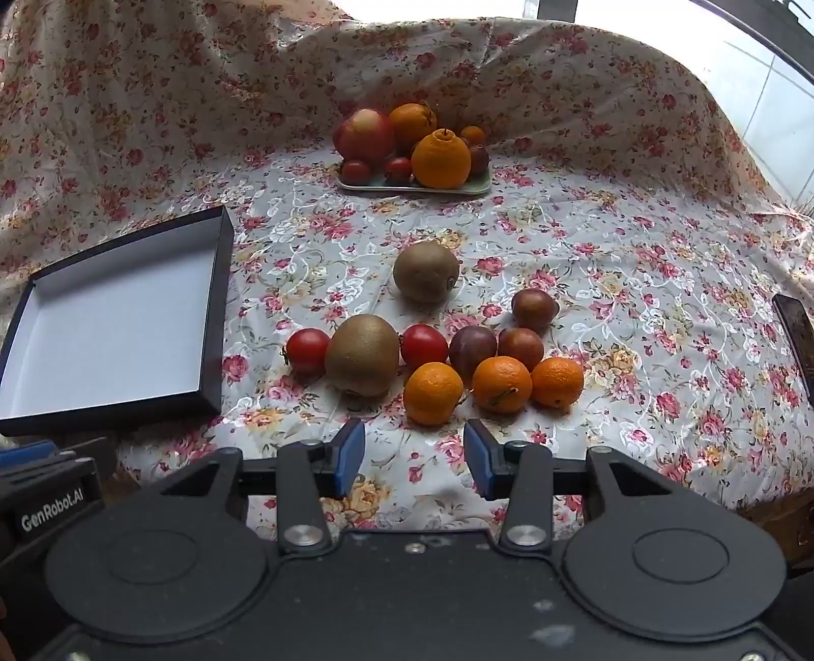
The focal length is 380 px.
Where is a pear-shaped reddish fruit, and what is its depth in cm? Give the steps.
Position in the image: (535, 308)
Opposite edges: (515, 294), (549, 324)
Apparent span = √((549 - 515)² + (324 - 294)²) = 45 px
True span ≈ 3.7 cm
Distance = focal length × true span / apparent span = 380 × 3.7 / 45 = 31.2 cm
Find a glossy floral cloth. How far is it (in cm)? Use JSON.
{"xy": [629, 203], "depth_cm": 43.4}
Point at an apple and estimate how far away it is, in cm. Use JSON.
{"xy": [366, 136], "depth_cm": 39.6}
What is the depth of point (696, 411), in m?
0.26
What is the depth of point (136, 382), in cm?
26.7
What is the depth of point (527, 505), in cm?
6.5
